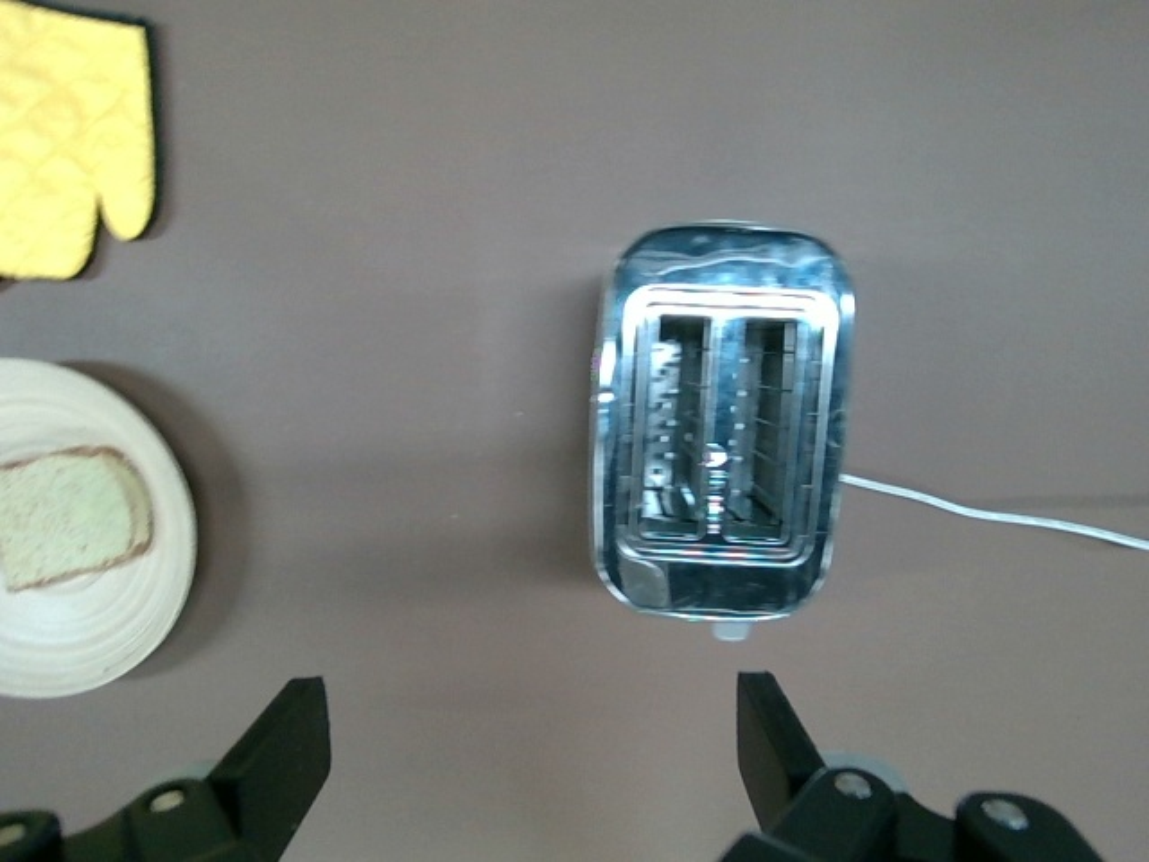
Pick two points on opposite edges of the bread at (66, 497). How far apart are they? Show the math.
True size ≈ 11.0 cm
Opposite edges: (55, 453), (84, 571)
Size in the image = √((84 − 55)² + (571 − 453)²) = 122 px
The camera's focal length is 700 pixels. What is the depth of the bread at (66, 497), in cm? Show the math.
Depth = focal length × true size / size in the image = 700 × 11.0 / 122 = 63.1 cm
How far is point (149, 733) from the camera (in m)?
0.66
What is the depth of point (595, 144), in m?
0.58
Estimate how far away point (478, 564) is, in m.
0.63
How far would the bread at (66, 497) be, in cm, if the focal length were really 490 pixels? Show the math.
Depth = focal length × true size / size in the image = 490 × 11.0 / 122 = 44.2 cm
